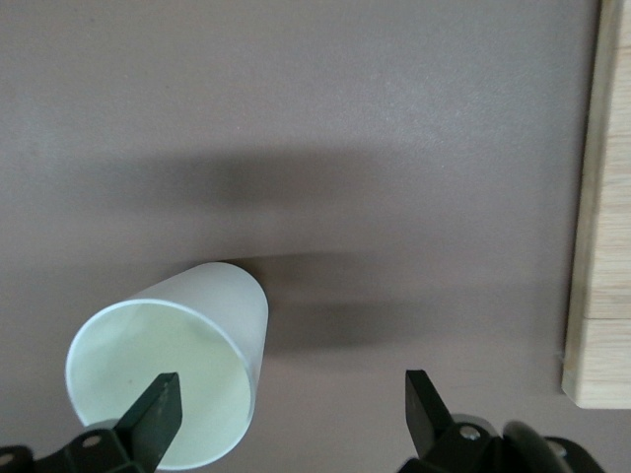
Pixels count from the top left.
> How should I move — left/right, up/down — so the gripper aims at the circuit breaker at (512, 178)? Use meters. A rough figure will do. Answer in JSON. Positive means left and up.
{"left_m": null, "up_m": null}
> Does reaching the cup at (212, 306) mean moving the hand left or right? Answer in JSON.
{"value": "left"}
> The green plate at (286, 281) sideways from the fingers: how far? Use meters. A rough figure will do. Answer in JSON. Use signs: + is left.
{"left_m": null}
